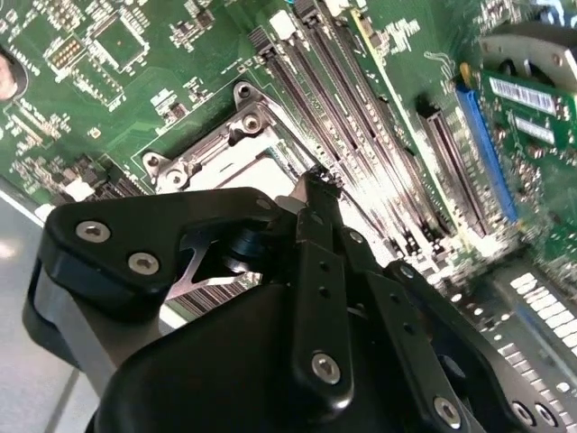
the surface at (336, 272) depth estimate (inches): 4
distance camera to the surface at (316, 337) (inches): 3
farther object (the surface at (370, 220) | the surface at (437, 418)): surface at (370, 220)
